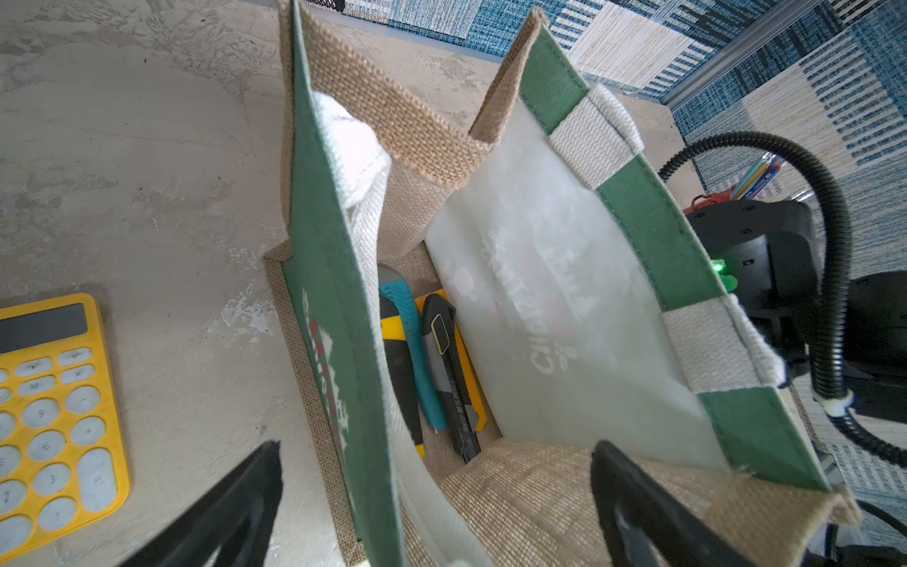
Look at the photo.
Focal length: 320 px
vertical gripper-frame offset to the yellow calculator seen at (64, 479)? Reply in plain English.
You need 10.8 centimeters down.
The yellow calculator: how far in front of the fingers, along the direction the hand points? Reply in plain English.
Roughly 6.0 centimeters.
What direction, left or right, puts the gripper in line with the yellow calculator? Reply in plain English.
Pretty sure it's left.
